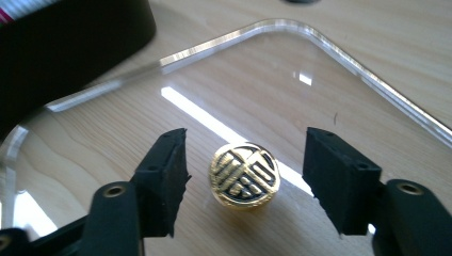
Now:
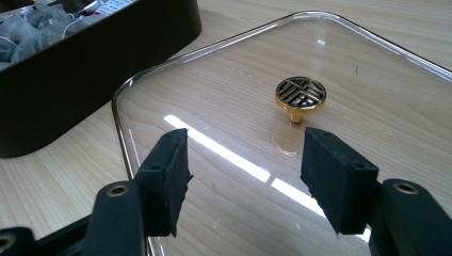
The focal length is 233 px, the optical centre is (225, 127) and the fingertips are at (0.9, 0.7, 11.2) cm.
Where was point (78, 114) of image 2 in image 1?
out of view
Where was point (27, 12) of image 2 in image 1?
out of view
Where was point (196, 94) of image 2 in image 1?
[126, 136]
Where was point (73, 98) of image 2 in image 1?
out of view
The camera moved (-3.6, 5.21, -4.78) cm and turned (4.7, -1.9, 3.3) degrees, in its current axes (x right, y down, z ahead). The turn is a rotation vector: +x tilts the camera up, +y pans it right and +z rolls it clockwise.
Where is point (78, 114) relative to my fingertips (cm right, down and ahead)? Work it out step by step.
In image 1: out of view, so can't triangulate
Depth by eye ≈ 19.7 cm
Right of the camera ≈ -12.6 cm
Down from the camera ≈ -1.1 cm
From the fingertips = (right, down, depth) - fingertips = (-12.6, -1.1, 19.7) - (0.9, 0.7, 11.2) = (-13.5, -1.8, 8.5) cm
Between the fingers? no
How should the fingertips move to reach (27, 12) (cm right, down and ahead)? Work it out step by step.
In image 1: out of view, so can't triangulate
Depth by eye ≈ 22.7 cm
Right of the camera ≈ -19.5 cm
Down from the camera ≈ -11.4 cm
From the fingertips = (right, down, depth) - fingertips = (-19.5, -11.4, 22.7) - (0.9, 0.7, 11.2) = (-20.4, -12.1, 11.5) cm
Between the fingers? no
